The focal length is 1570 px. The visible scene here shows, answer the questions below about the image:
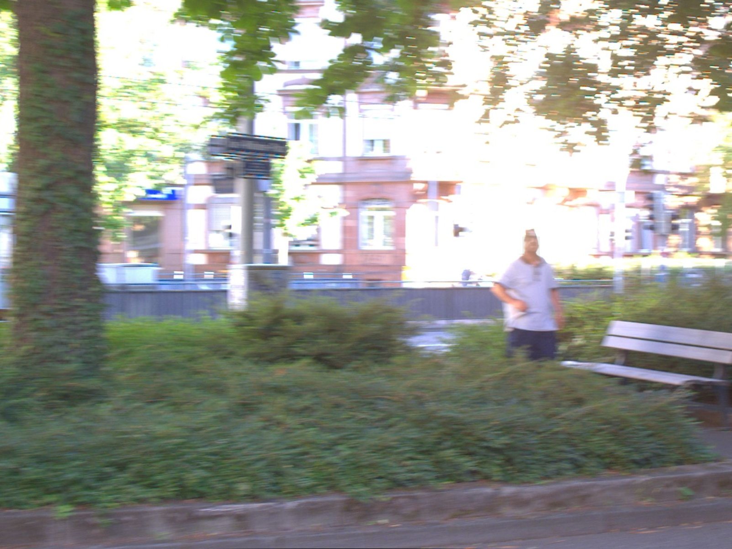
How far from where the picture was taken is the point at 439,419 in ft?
31.2

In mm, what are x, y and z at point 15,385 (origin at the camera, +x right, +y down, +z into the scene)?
(-2218, 700, 9900)

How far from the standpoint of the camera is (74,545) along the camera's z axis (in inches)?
317

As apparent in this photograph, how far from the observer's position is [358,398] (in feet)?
32.7

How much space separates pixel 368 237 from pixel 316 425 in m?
54.0

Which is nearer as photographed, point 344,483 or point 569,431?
point 344,483

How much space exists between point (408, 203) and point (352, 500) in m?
54.1

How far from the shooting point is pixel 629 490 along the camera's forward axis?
9368mm

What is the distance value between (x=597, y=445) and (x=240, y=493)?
2.39m

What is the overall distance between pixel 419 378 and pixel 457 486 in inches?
88.0

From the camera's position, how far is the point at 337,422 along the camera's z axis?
9488 mm

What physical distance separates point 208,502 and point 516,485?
186 centimetres

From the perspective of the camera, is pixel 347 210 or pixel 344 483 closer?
pixel 344 483

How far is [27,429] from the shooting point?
29.2 ft

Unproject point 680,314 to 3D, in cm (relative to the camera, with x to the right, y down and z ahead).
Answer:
(301, 39, 1503)

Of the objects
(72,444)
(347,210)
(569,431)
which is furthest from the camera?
(347,210)

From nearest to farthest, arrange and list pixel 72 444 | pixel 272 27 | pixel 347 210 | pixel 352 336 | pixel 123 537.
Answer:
pixel 123 537
pixel 72 444
pixel 352 336
pixel 272 27
pixel 347 210

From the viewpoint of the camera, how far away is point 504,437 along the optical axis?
9.30m

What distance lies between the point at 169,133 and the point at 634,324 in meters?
36.1

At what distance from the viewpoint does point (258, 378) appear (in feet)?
35.8

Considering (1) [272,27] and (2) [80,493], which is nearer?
(2) [80,493]

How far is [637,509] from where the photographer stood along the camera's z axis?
9294mm

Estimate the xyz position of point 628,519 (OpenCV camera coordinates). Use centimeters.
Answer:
(153, 142, 915)
